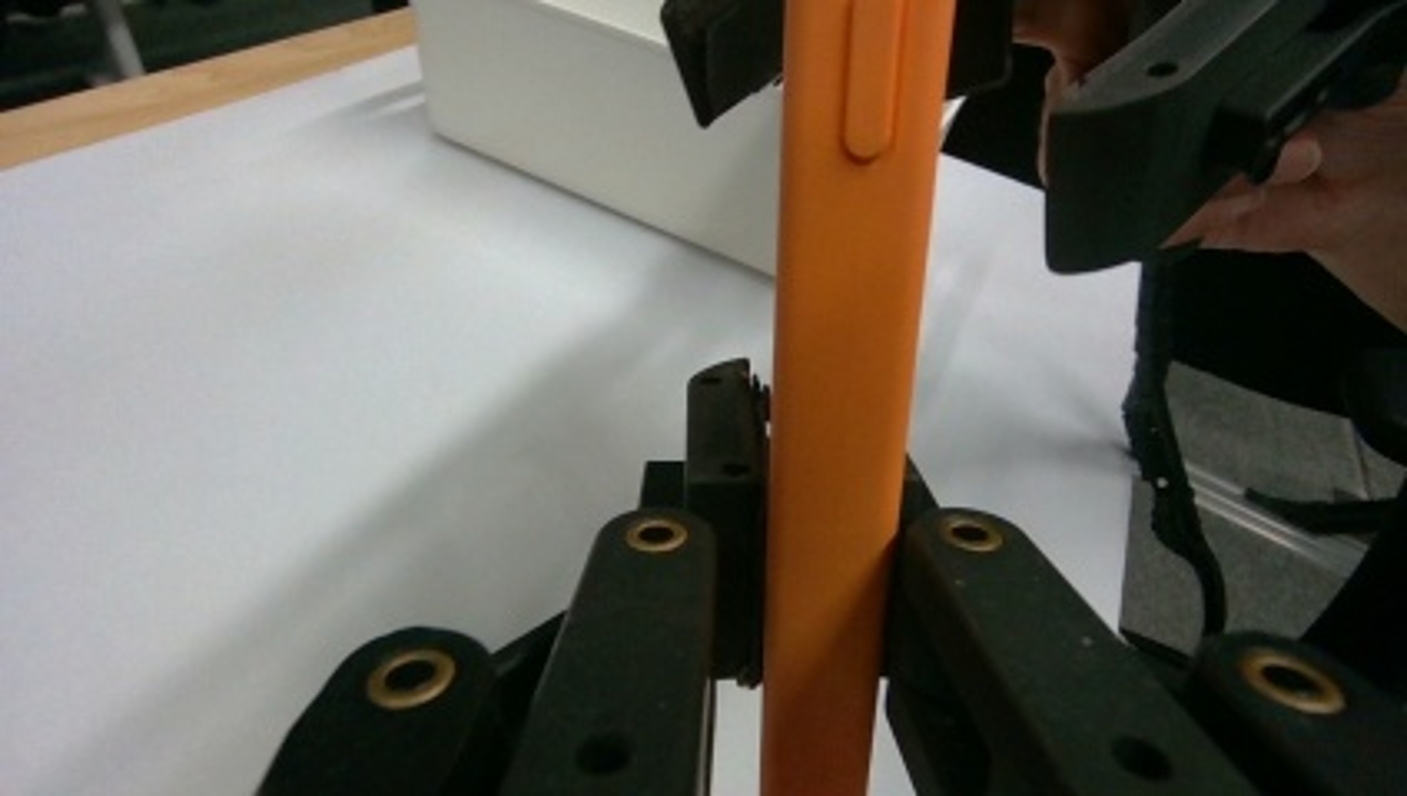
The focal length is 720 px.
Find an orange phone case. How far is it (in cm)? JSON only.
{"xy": [867, 44], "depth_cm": 5.9}
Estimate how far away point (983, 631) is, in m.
0.060
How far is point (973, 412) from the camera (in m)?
0.318
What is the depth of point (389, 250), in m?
0.330
